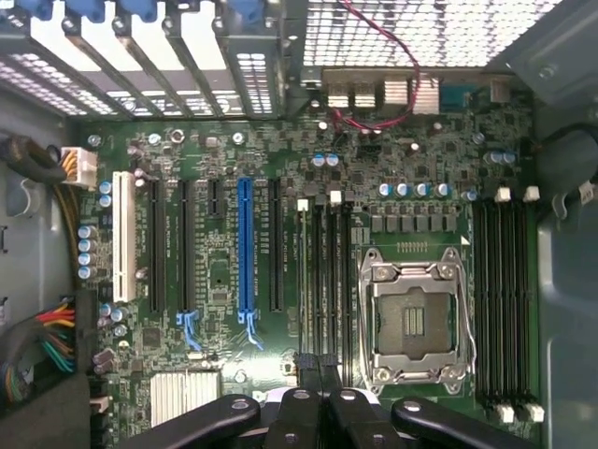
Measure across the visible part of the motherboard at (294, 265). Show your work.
Real span ≈ 31.7 cm
Edge pixels: (79, 269), (533, 262)
Span in the image = √((533 - 79)² + (269 - 262)²) = 454 px
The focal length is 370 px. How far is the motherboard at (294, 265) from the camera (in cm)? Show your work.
Depth = focal length · real span / span in the image = 370 · 31.7 / 454 = 25.8 cm
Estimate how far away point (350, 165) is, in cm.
26.1
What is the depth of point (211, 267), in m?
0.257
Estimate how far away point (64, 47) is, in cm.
16.0
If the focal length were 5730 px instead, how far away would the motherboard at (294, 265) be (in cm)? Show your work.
Depth = focal length · real span / span in the image = 5730 · 31.7 / 454 = 400.1 cm
